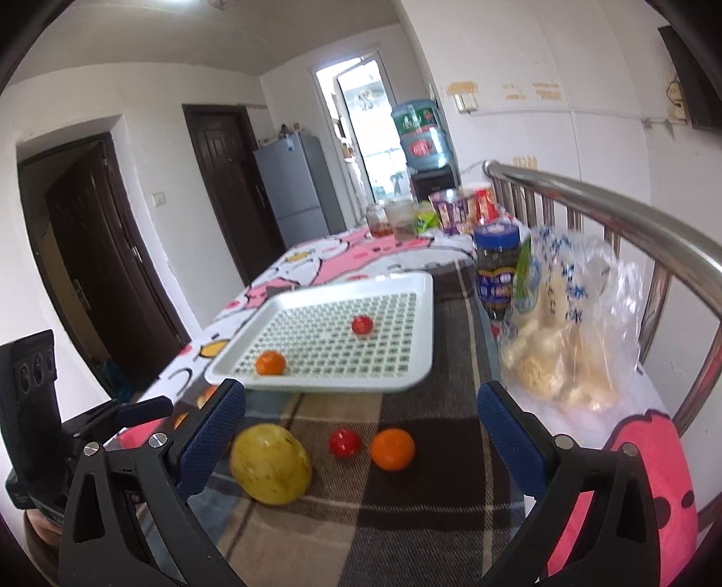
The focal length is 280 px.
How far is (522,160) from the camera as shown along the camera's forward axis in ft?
3.338

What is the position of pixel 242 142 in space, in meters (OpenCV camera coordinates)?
(-1.157, -1.589, 2.271)

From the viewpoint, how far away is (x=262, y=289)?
0.748 meters

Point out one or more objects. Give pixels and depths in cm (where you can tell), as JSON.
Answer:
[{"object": "white slotted tray", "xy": [419, 317]}, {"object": "cherry tomato", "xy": [344, 442], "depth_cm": 22.4}, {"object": "steel rail", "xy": [608, 211]}, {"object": "big yellow-green fruit", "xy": [271, 463], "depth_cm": 17.5}]

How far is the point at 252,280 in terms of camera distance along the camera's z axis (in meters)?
2.323

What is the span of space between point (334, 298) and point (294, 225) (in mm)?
2307

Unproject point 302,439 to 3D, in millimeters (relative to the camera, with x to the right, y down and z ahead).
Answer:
(-59, 145, 262)

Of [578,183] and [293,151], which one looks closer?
[578,183]

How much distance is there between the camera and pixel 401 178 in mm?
3121

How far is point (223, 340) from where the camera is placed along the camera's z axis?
1.751ft

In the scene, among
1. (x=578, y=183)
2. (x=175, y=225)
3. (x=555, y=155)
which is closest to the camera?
(x=578, y=183)

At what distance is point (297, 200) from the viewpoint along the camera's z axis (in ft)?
8.125

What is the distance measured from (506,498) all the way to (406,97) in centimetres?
312.1

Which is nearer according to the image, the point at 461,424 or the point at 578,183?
the point at 461,424

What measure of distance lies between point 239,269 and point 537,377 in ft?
7.558

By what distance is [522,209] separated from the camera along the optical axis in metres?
0.787

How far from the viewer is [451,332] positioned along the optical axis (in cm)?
35.4

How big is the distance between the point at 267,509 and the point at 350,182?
327.1 cm
